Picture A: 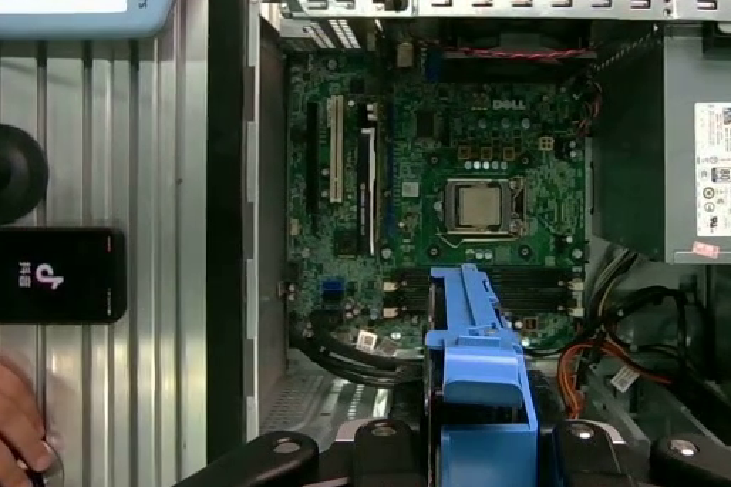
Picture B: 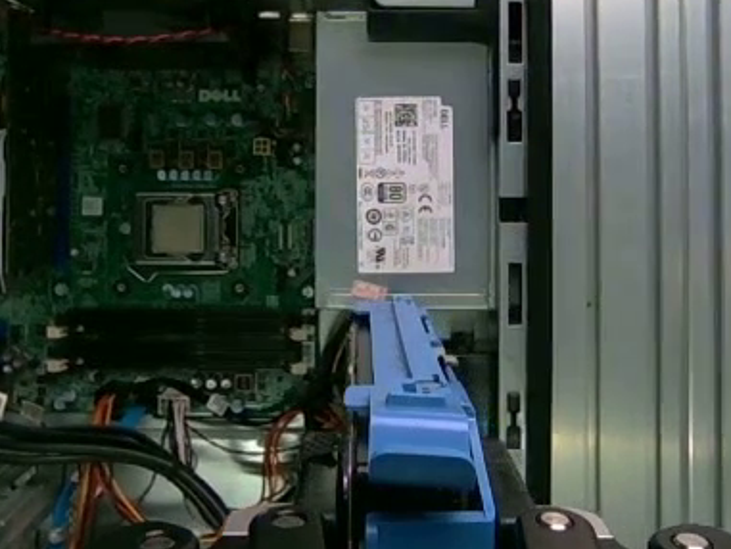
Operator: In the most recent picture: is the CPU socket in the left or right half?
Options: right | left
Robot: left
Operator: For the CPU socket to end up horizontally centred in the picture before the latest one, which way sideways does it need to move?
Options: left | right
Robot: left
